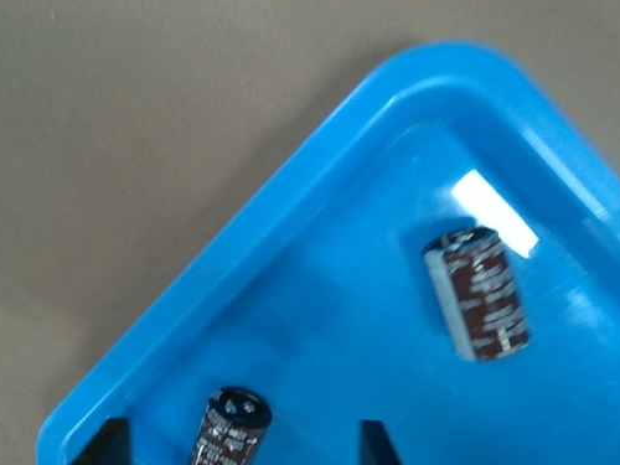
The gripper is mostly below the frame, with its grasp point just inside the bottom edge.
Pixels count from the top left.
Q1. State the lateral offset of the dark brown capacitor @ (236, 420) with respect to the gripper tips. No need to be exact.
A1. Left: 6 millimeters

Q2. How much farther forward along the approach axis is the dark brown capacitor @ (236, 420) than the fingertips? No need to be exact.
A2. 42 millimeters

